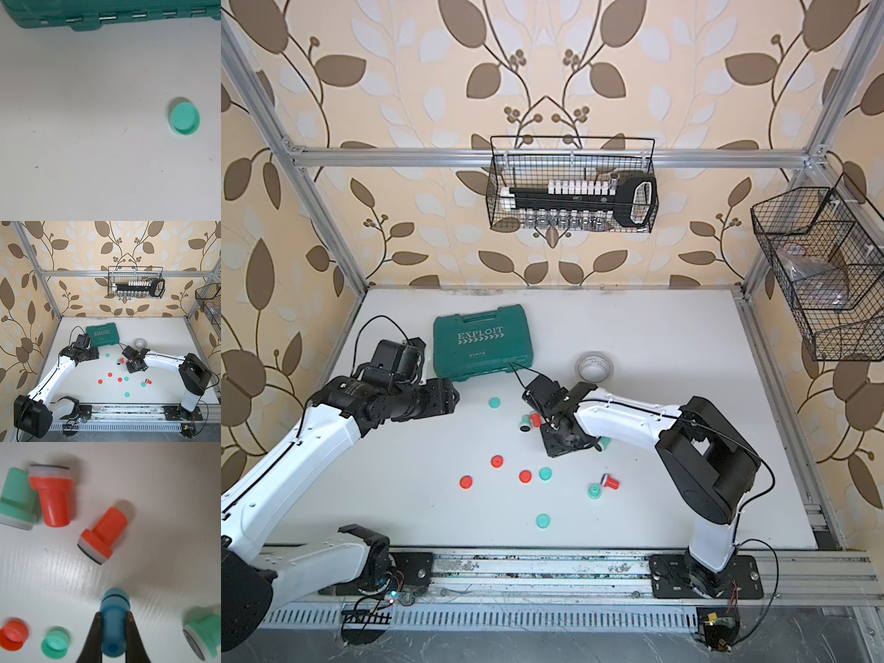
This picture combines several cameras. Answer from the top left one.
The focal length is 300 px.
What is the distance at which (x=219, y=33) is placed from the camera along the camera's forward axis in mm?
272

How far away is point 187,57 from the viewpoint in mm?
265

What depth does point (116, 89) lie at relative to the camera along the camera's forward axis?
0.825 ft

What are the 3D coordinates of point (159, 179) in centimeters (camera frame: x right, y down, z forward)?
(4.3, 5.6, 24.9)

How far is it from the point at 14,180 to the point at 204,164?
15.9 centimetres

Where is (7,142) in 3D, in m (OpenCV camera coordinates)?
(-0.077, 0.023, 0.234)

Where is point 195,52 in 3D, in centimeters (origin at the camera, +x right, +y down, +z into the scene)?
(7.7, -4.8, 26.6)

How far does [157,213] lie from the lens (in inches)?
9.67

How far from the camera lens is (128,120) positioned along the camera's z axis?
25.0 cm

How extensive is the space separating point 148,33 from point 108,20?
48mm

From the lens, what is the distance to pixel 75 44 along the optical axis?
250 millimetres

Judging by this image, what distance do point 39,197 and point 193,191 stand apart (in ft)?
0.42

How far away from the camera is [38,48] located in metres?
0.24

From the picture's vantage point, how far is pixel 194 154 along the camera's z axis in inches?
10.08

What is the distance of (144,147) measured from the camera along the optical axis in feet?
0.82

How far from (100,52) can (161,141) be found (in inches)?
3.43
